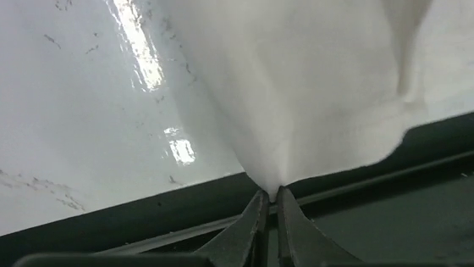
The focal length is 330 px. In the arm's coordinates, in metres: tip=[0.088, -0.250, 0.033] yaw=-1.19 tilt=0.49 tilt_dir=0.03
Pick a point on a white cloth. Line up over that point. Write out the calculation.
White cloth: at (322, 52)
Going straight down, the gripper lands at: (266, 181)
Error right in the image ≈ 0.028 m
Error up in the image ≈ 0.060 m
Image right, in the arm's axes = (cos(yaw), sin(yaw)) = (cos(-1.19), sin(-1.19)) = (0.372, -0.928)
Image up, in the arm's axes = (-sin(yaw), cos(yaw)) = (0.928, 0.372)
Move = error right × image right + error up × image up = 0.028 × (0.372, -0.928) + 0.060 × (0.928, 0.372) = (0.066, -0.004) m
Target = tip + move = (0.088, -0.250) + (0.066, -0.004) = (0.154, -0.254) m
Distance to move = √(0.066² + (-0.004)²) = 0.066 m
Lined up already (within 0.02 m)? 0.066 ≥ 0.02, so no
